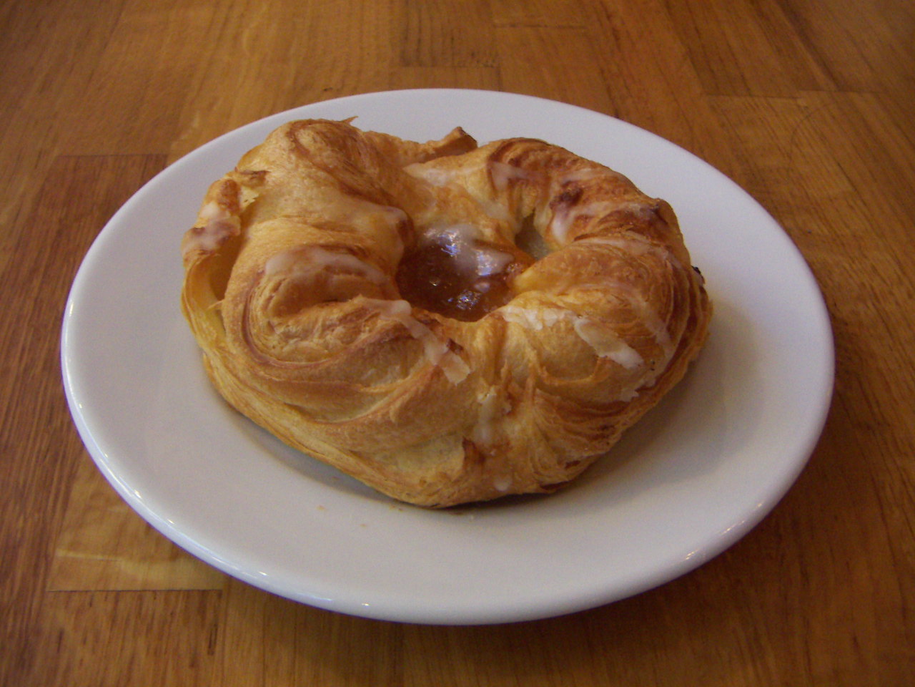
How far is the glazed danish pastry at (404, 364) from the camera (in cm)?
22.4
